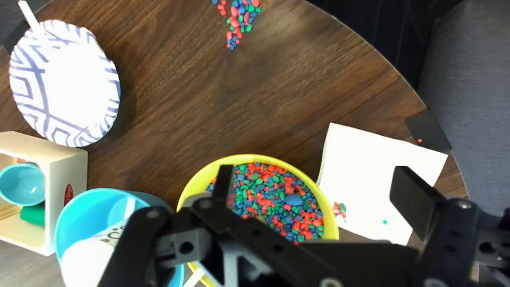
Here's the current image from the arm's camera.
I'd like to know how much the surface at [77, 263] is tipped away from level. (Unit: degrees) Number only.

2

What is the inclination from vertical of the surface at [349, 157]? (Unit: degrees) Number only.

88

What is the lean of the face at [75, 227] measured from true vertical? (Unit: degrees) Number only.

26

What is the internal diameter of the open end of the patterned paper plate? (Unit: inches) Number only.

5.3

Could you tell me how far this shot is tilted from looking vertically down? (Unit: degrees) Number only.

18

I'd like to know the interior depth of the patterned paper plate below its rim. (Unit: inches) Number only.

1.3

